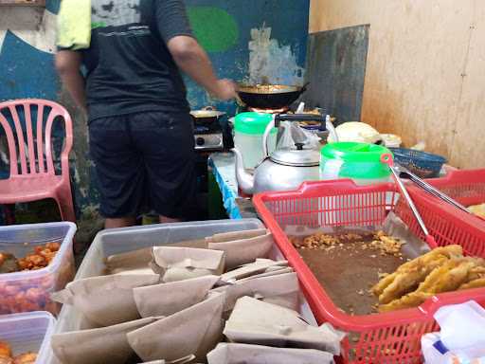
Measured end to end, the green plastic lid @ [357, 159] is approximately 14.1 centimetres.
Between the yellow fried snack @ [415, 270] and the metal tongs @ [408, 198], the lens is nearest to the yellow fried snack.
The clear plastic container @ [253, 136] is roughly 16.7 centimetres across.
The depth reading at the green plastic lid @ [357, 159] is 118.5 centimetres.
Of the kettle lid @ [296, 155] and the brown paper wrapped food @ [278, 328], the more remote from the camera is the kettle lid.
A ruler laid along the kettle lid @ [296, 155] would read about 10.7 centimetres.
